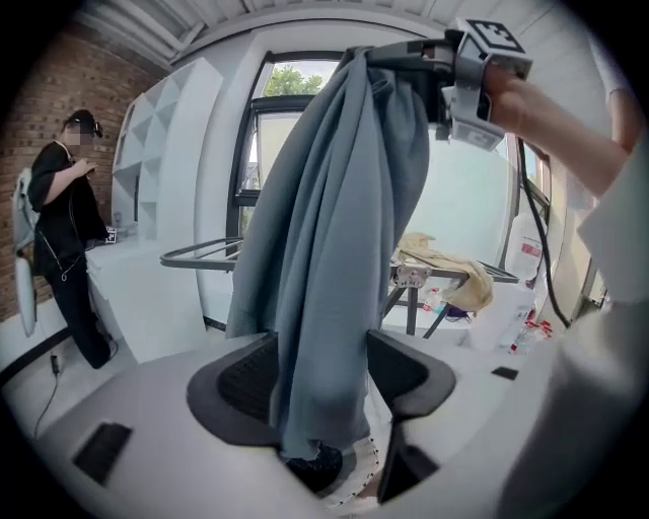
**Question:** Has point column 263, row 147 got more than 200 cm of space between it and the camera? (Y/N)
**Answer:** N

**Question:** Has point column 456, row 219 got more than 40 cm of space between it and the camera? (Y/N)
**Answer:** Y

**Question:** Has point column 205, row 191 got more than 50 cm of space between it and the camera? (Y/N)
**Answer:** Y

**Question:** Has point column 215, row 197 got more than 170 cm of space between it and the camera? (Y/N)
**Answer:** N

**Question:** Has point column 236, row 167 got more than 60 cm of space between it and the camera? (Y/N)
**Answer:** Y

**Question:** Has point column 419, row 203 got more than 50 cm of space between it and the camera? (Y/N)
**Answer:** Y

**Question:** Does point column 438, row 203 fall at a range of less than 75 cm from the camera? (Y/N)
**Answer:** N

**Question:** Give the 3D distance separating point column 438, row 203 and point column 419, row 203.
**Answer:** As the crow flies, point column 438, row 203 to point column 419, row 203 is 17.9 cm.

